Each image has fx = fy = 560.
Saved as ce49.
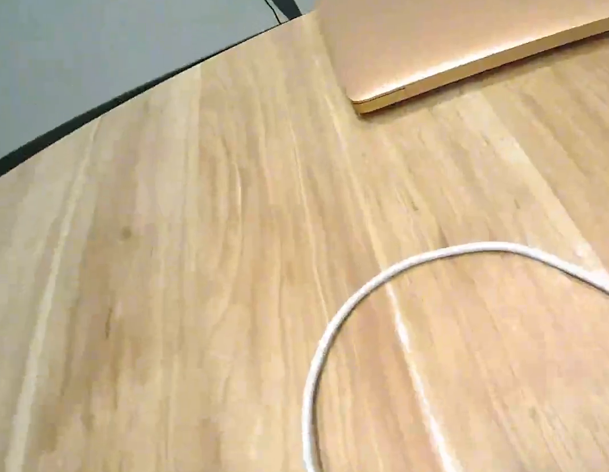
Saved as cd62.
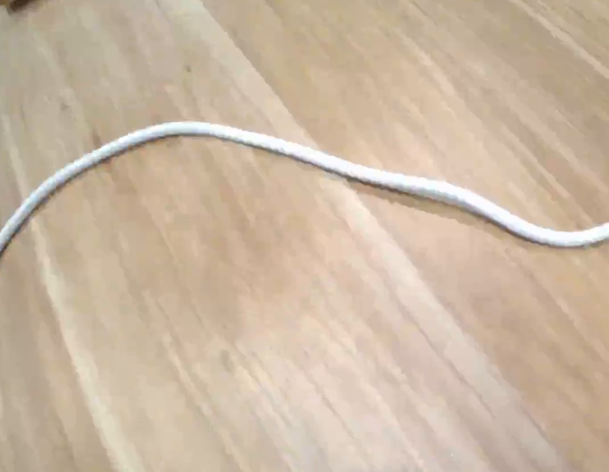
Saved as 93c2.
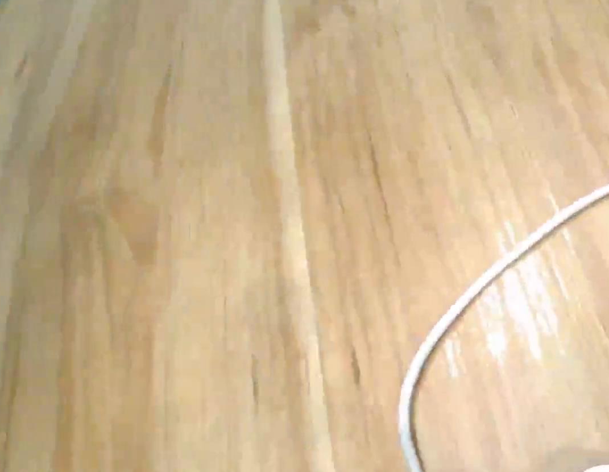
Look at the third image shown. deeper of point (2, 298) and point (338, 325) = point (2, 298)
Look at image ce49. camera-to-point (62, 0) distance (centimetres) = 210.9
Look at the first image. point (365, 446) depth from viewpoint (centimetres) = 19.7
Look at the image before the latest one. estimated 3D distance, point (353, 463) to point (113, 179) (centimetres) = 12.3
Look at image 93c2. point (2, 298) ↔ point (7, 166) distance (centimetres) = 10.9
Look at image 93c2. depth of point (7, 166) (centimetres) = 36.9
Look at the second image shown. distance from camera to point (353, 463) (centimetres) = 12.0
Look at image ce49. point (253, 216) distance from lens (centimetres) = 33.1
